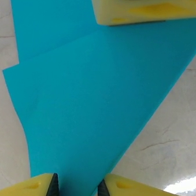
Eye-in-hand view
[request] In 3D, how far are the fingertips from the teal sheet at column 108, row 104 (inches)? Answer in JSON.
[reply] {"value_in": 1.4}
